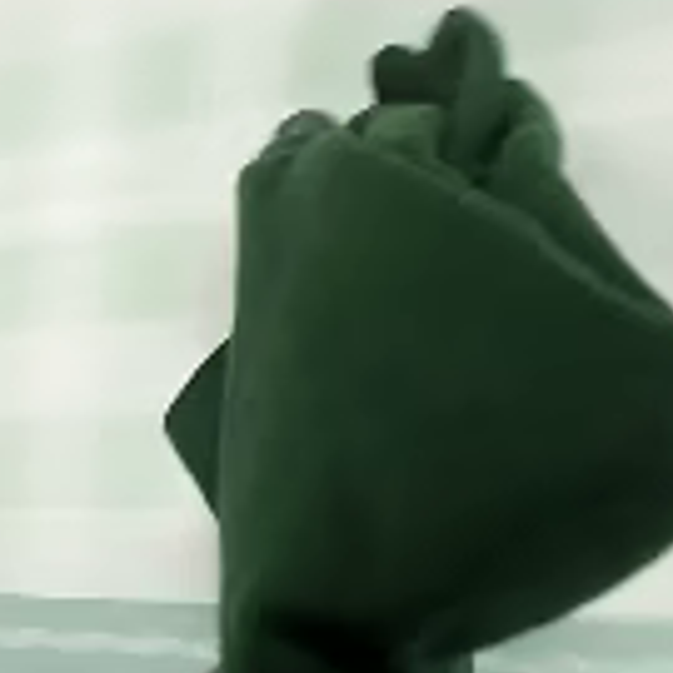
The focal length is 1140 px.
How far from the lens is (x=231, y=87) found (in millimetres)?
462

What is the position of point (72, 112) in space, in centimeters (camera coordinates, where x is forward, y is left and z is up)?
(50.2, 11.5, 9.7)

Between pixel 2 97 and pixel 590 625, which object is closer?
pixel 590 625

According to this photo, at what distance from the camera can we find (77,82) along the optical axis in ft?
1.651

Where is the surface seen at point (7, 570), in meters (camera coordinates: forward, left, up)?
(0.492, 0.146, -0.104)

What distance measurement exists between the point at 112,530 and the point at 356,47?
21.4 cm

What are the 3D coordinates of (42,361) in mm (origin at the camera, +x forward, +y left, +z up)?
(486, 126, -10)

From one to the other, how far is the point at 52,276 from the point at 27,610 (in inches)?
5.76

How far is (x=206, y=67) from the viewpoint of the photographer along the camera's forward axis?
47.0cm

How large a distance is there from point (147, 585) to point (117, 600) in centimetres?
1.8

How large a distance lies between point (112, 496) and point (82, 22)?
20.5cm

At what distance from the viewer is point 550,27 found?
1.314ft

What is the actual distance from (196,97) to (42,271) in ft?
0.328

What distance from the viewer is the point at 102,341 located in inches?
18.55

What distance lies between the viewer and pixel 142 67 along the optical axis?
0.486 meters

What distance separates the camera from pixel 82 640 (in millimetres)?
470

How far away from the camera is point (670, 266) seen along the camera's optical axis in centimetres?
37.5

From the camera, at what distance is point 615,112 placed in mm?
387

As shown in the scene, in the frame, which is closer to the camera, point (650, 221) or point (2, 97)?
point (650, 221)

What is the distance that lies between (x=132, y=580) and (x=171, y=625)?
2.7 cm
